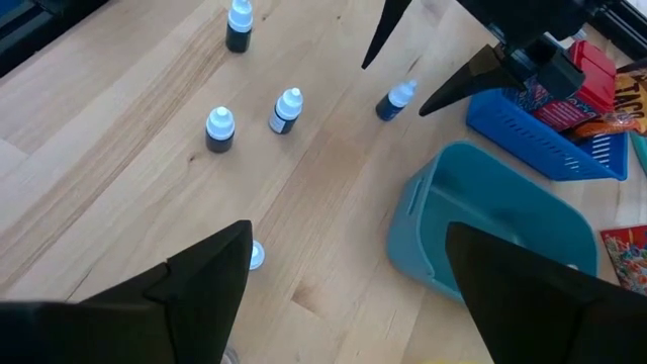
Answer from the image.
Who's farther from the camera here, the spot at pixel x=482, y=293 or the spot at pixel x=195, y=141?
spot at pixel x=195, y=141
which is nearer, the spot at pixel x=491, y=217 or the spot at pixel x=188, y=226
spot at pixel x=188, y=226
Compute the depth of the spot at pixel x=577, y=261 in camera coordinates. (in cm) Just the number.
26.0
